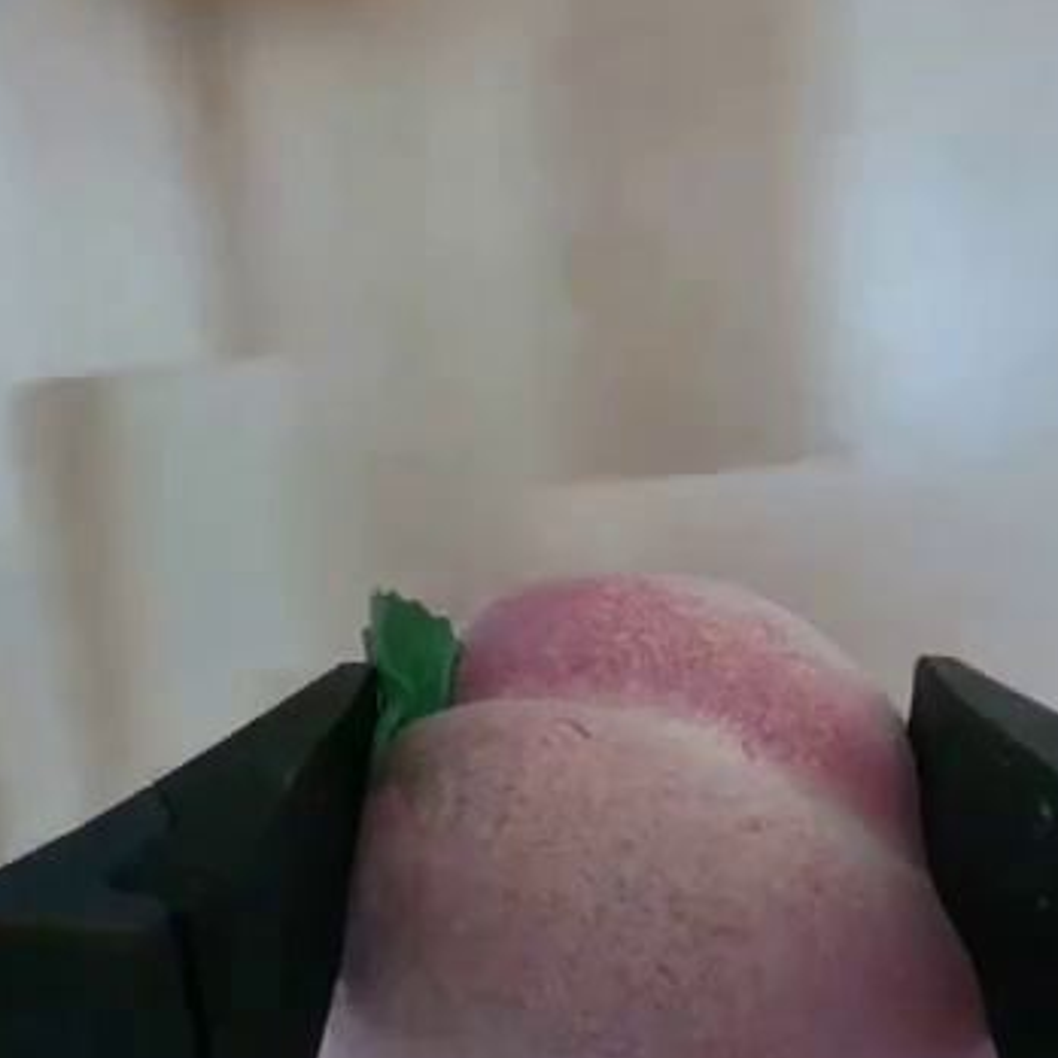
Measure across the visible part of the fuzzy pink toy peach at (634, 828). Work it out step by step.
Physical size: about 5.2 cm
Edge pixels: (363, 828), (919, 828)
Apparent size = 919 - 363 = 556 px
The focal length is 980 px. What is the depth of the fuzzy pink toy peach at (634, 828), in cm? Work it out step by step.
Depth = focal length * physical size / apparent size = 980 * 5.2 / 556 = 9.2 cm
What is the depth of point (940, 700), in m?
0.094
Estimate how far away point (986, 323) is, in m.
0.160
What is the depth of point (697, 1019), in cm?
7.9
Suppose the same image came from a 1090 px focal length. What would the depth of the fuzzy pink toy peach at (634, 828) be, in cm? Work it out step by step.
Depth = focal length * physical size / apparent size = 1090 * 5.2 / 556 = 10.2 cm
